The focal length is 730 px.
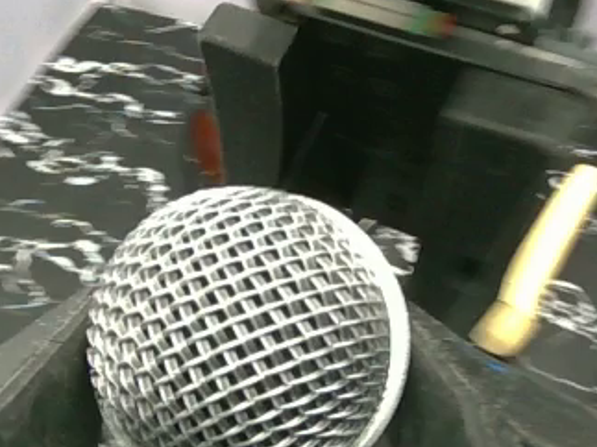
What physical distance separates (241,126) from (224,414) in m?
0.080

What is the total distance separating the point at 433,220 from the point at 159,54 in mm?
792

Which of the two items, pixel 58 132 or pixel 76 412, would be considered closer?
pixel 76 412

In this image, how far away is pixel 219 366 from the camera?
0.109m

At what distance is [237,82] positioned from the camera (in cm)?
15.8

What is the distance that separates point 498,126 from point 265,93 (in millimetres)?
49

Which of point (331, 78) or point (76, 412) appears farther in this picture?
point (331, 78)

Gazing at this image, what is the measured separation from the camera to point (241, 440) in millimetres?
109

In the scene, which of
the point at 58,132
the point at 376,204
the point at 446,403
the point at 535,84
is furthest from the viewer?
the point at 58,132

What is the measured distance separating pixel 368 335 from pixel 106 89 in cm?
80.5

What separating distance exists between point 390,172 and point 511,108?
0.185ft

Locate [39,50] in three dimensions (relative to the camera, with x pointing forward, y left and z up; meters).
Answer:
(0.884, 0.324, 0.217)

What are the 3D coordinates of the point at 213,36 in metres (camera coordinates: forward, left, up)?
(0.153, 0.018, 0.040)

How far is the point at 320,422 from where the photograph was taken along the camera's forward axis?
112mm

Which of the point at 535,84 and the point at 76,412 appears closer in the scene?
the point at 76,412

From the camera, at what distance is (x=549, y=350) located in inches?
26.01

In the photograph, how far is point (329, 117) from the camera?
181mm

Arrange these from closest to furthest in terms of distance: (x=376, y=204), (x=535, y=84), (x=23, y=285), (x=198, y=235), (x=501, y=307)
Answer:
(x=198, y=235)
(x=535, y=84)
(x=376, y=204)
(x=501, y=307)
(x=23, y=285)

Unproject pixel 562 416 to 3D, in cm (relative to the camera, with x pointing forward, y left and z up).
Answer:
(8.6, -3.0, -2.2)

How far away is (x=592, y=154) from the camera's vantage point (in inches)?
31.16

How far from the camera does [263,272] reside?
114 mm

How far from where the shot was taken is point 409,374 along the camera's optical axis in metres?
0.117

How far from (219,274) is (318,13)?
0.066 meters
